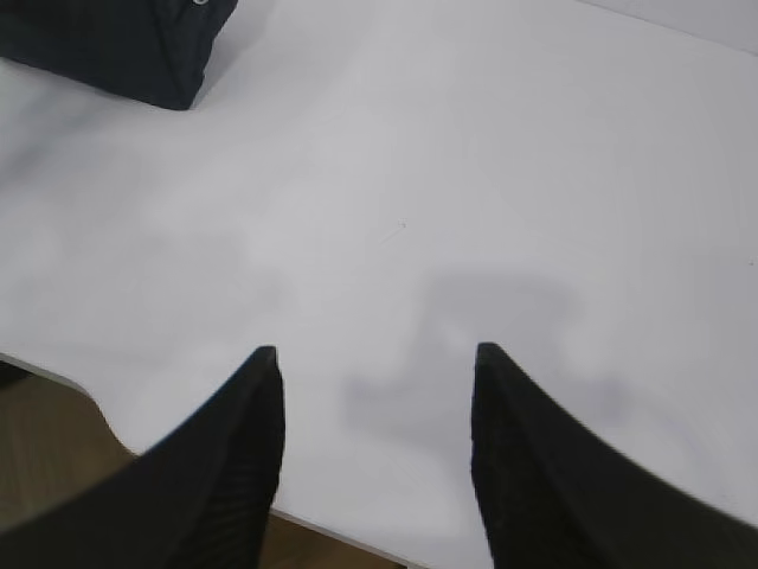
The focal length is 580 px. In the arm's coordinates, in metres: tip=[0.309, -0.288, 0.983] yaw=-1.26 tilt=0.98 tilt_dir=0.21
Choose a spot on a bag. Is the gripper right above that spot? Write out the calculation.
Bag: at (119, 40)
Going straight down, the gripper lands at: (307, 530)
Gap right in the picture ≈ -0.151 m
Gap up in the picture ≈ 0.313 m
Picture right, in the arm's axes = (cos(yaw), sin(yaw)) = (cos(-1.26), sin(-1.26)) = (0.306, -0.952)
Picture up, in the arm's axes = (-sin(yaw), cos(yaw)) = (0.952, 0.306)
Move = gap right × picture right + gap up × picture up = -0.151 × (0.306, -0.952) + 0.313 × (0.952, 0.306) = (0.252, 0.240) m
Goal = tip + move = (0.309, -0.288) + (0.252, 0.240) = (0.561, -0.048) m
Length of the move = √(0.252² + 0.240²) = 0.348 m
Lined up (within 0.02 m)? 0.348 ≥ 0.02, so no
